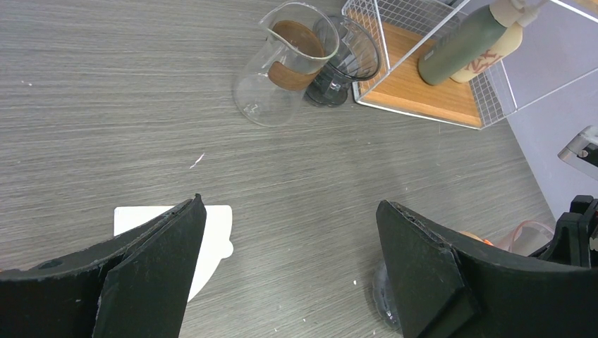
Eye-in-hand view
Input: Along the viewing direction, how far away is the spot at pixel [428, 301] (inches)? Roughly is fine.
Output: Approximately 4 in.
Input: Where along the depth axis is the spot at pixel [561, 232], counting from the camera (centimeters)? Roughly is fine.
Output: Approximately 22 cm.
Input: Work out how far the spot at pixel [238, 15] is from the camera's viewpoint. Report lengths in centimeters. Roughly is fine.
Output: Approximately 45 cm.
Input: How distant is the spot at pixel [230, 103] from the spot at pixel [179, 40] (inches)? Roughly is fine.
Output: Approximately 4 in.
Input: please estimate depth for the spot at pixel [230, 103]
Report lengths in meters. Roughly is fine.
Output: Approximately 0.39 m.
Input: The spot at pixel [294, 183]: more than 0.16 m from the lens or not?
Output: Yep.
